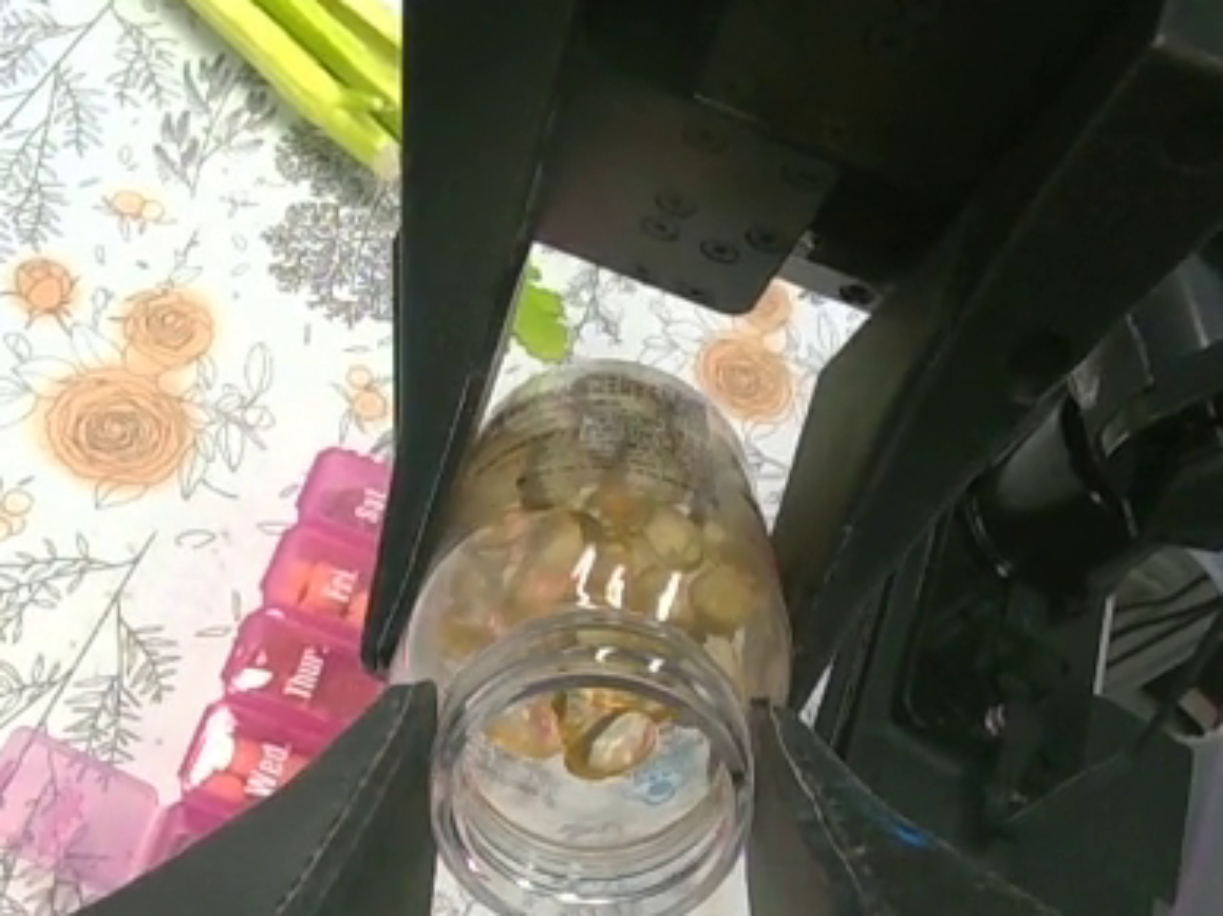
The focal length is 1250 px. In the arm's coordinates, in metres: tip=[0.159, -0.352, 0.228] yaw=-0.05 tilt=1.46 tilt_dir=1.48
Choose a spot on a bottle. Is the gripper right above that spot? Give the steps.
Bottle: pixel (600, 629)
Spot straight below the gripper: (594, 729)
Gap right in the picture ≈ -0.003 m
Gap up in the picture ≈ 0.007 m
Picture right, in the arm's axes = (cos(yaw), sin(yaw)) = (cos(-0.05), sin(-0.05)) = (0.999, -0.050)
Picture up, in the arm's axes = (-sin(yaw), cos(yaw)) = (0.050, 0.999)
Move = gap right * picture right + gap up * picture up = -0.003 * (0.999, -0.050) + 0.007 * (0.050, 0.999) = (-0.003, 0.007) m
Target = tip + move = (0.159, -0.352) + (-0.003, 0.007) = (0.156, -0.345) m
Length of the move = sqrt((-0.003)^2 + 0.007^2) = 0.008 m
Lined up (within 0.02 m)? 0.008 < 0.02, so yes
